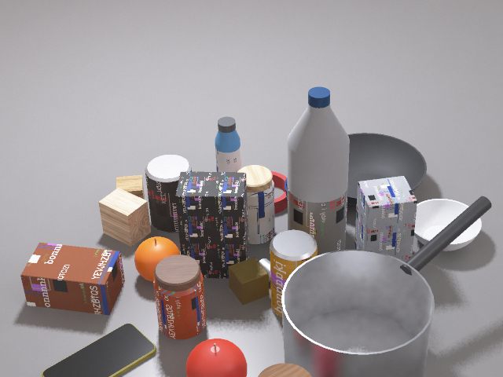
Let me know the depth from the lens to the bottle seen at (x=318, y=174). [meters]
1.32
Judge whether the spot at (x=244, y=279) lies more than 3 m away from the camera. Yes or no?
No.
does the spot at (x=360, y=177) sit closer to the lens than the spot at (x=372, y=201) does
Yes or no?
No.
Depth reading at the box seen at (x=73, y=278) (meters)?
1.37
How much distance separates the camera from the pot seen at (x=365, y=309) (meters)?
1.38
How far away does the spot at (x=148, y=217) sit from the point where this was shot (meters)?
1.53
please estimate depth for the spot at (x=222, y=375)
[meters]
1.22
